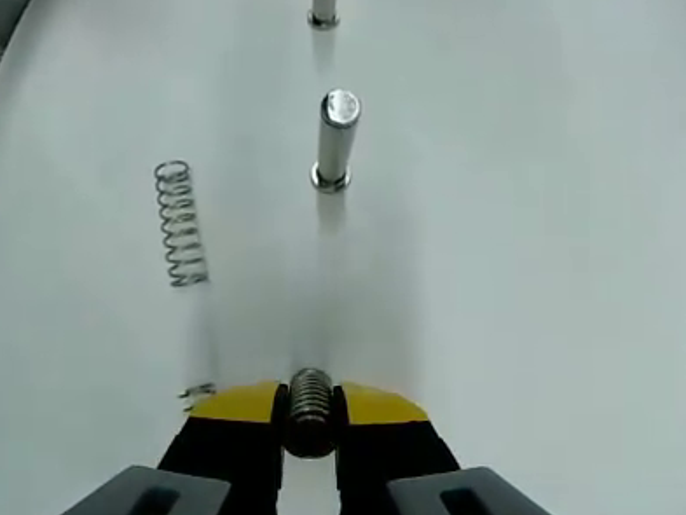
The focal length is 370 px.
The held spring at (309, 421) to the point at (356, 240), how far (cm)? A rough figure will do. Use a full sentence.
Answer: The 3D distance between the held spring at (309, 421) and the point at (356, 240) comes to 8 cm.
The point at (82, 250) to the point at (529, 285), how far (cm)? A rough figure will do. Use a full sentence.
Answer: The 3D distance between the point at (82, 250) and the point at (529, 285) comes to 20 cm.
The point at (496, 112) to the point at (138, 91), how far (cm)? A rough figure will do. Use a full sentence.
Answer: The 3D distance between the point at (496, 112) and the point at (138, 91) comes to 18 cm.
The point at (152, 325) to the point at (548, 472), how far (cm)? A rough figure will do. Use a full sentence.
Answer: The 3D distance between the point at (152, 325) and the point at (548, 472) comes to 20 cm.
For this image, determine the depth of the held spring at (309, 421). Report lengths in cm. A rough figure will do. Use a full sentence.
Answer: Seen from the camera, the held spring at (309, 421) lies at a depth of 10 cm.
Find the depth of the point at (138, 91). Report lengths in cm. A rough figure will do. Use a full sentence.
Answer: The photo places the point at (138, 91) at a depth of 15 cm.
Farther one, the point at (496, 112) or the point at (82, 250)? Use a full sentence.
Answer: Of the point at (496, 112) and the point at (82, 250), the one farther from the camera is the point at (496, 112).
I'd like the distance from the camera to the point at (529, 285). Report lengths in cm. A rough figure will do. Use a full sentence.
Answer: The distance from the camera to the point at (529, 285) comes out to 15 cm.
